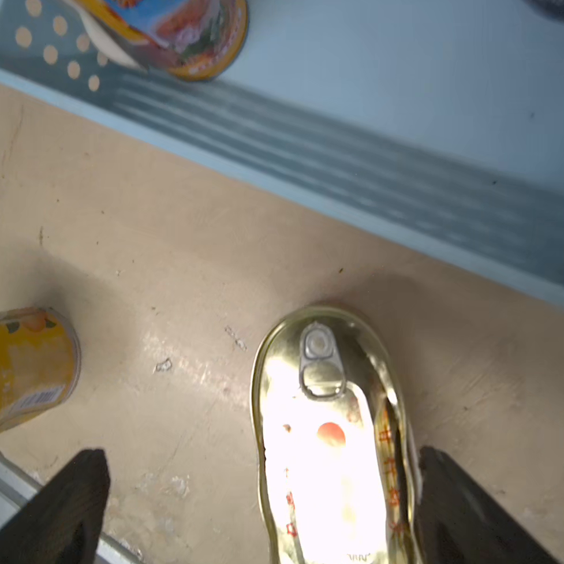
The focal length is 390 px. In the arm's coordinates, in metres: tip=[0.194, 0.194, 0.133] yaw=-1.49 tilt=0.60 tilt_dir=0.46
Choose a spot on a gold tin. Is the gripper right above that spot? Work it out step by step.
Gold tin: pixel (338, 462)
Spot straight below the gripper: (309, 393)
Gap right in the picture ≈ 0.013 m
Gap up in the picture ≈ -0.026 m
Picture right, in the arm's axes = (cos(yaw), sin(yaw)) = (cos(-1.49), sin(-1.49)) = (0.081, -0.997)
Picture up, in the arm's axes = (-sin(yaw), cos(yaw)) = (0.997, 0.081)
Move = gap right · picture right + gap up · picture up = 0.013 · (0.081, -0.997) + (-0.026) · (0.997, 0.081) = (-0.025, -0.015) m
Target = tip + move = (0.194, 0.194) + (-0.025, -0.015) = (0.169, 0.179) m
Length of the move = √((-0.025)² + (-0.015)²) = 0.029 m
Lined up (within 0.02 m)? 0.029 ≥ 0.02, so no
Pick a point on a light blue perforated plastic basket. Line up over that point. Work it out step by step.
Light blue perforated plastic basket: pixel (504, 137)
Spot straight below the gripper: (309, 393)
Gap right in the picture ≈ 0.094 m
Gap up in the picture ≈ 0.115 m
Picture right, in the arm's axes = (cos(yaw), sin(yaw)) = (cos(-1.49), sin(-1.49)) = (0.081, -0.997)
Picture up, in the arm's axes = (-sin(yaw), cos(yaw)) = (0.997, 0.081)
Move = gap right · picture right + gap up · picture up = 0.094 · (0.081, -0.997) + 0.115 · (0.997, 0.081) = (0.122, -0.084) m
Target = tip + move = (0.194, 0.194) + (0.122, -0.084) = (0.316, 0.110) m
Length of the move = √(0.122² + (-0.084)²) = 0.148 m
Already lined up (within 0.02 m)? 0.148 ≥ 0.02, so no
